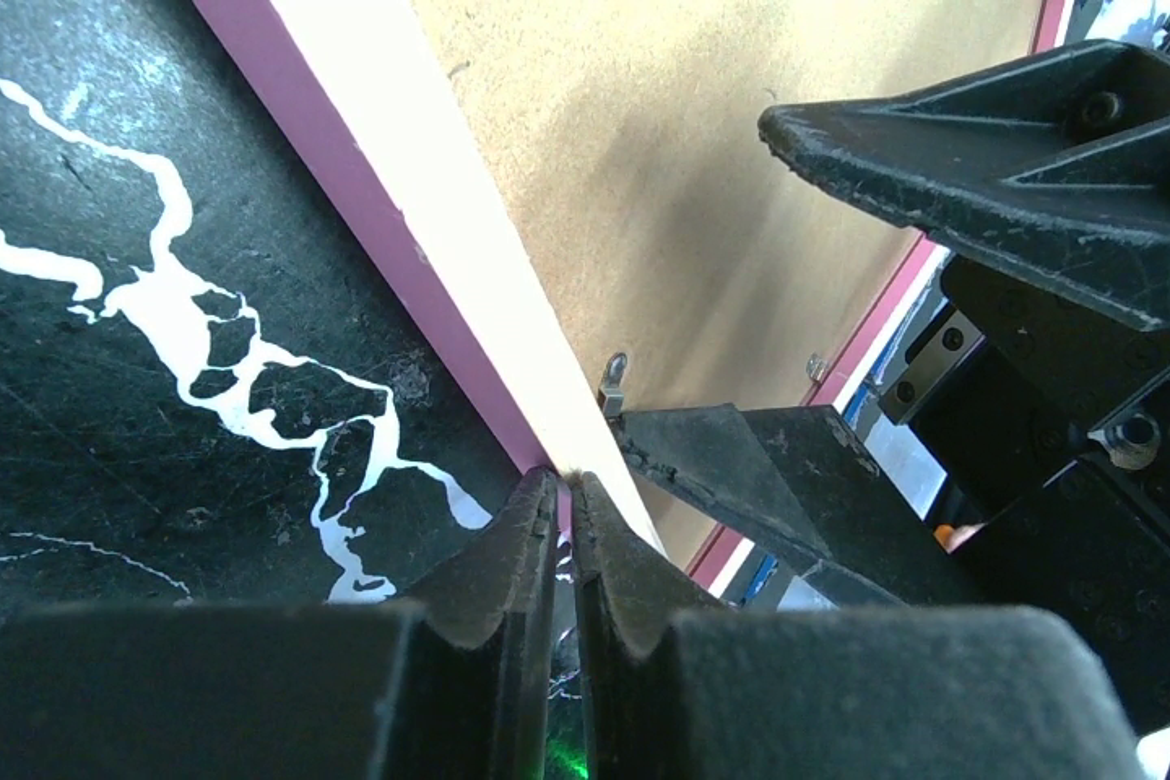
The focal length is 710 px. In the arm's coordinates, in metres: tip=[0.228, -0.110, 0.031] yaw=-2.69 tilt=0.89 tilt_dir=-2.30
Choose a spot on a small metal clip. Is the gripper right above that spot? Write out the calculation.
Small metal clip: at (613, 379)
Spot straight below the gripper: (506, 448)
Error right in the image ~ 0.026 m
Error up in the image ~ 0.011 m
Image right, in the arm's axes = (cos(yaw), sin(yaw)) = (cos(-2.69), sin(-2.69)) = (-0.900, -0.436)
Image up, in the arm's axes = (-sin(yaw), cos(yaw)) = (0.436, -0.900)
Move = error right * image right + error up * image up = 0.026 * (-0.900, -0.436) + 0.011 * (0.436, -0.900) = (-0.019, -0.021) m
Goal = tip + move = (0.228, -0.110) + (-0.019, -0.021) = (0.209, -0.131) m
Length of the move = sqrt((-0.019)**2 + (-0.021)**2) = 0.028 m
Lined up (within 0.02 m)? 0.028 >= 0.02, so no
